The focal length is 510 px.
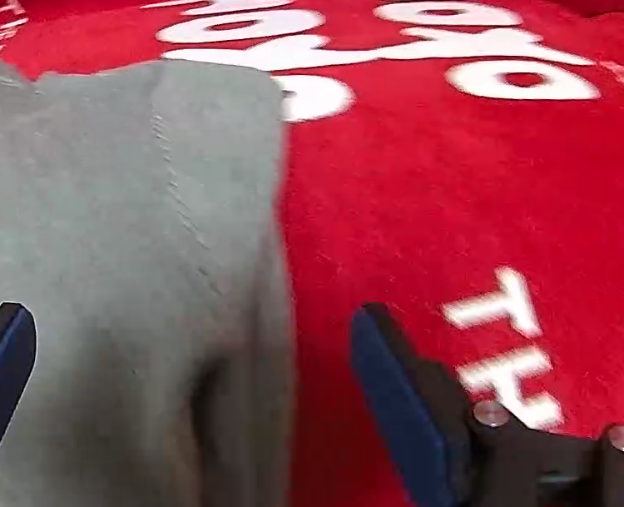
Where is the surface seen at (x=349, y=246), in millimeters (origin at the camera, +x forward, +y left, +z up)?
(239, -17, 3)

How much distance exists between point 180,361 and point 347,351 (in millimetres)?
79

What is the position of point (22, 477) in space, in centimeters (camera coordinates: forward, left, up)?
(13.6, 8.8, -7.7)

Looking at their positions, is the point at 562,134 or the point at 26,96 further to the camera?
the point at 562,134

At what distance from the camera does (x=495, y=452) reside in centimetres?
7.9

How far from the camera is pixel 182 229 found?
182mm

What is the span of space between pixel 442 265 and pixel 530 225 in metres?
0.058

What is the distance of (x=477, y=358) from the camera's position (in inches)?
8.21

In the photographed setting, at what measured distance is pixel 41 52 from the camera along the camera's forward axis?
15.80 inches

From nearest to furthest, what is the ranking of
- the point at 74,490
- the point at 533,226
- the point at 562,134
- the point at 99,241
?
1. the point at 74,490
2. the point at 99,241
3. the point at 533,226
4. the point at 562,134

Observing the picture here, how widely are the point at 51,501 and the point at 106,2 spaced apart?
19.72 inches

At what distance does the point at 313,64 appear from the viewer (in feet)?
1.147

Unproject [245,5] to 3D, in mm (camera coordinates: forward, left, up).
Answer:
(447, 57, 236)

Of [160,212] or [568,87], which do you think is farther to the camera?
[568,87]

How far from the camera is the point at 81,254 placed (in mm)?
176

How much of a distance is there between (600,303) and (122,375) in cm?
21.4

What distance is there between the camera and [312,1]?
0.448 m

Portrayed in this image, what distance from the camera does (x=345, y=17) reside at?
16.50 inches

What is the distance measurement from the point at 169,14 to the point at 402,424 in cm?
45.8

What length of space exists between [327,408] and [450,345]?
0.191 ft

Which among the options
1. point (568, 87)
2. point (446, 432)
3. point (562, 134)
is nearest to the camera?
point (446, 432)

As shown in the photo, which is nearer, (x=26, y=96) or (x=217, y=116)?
(x=217, y=116)

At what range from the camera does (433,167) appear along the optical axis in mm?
274
